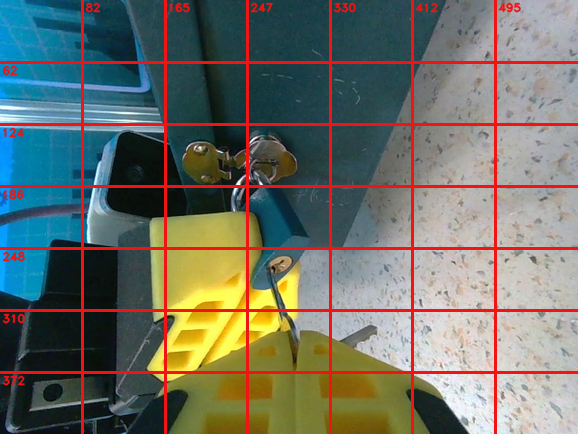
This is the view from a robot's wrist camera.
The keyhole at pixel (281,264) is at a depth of ten centimetres.
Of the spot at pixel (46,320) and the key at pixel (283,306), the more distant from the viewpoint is the spot at pixel (46,320).
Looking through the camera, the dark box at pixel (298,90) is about ten centimetres away.
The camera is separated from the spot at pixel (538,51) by eleven centimetres.
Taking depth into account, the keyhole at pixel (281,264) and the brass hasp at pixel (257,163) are three centimetres apart.
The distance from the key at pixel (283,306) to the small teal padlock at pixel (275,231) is two centimetres.
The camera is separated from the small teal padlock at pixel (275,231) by ten centimetres.
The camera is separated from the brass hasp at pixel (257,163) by twelve centimetres.
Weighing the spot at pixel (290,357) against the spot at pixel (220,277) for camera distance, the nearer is the spot at pixel (290,357).
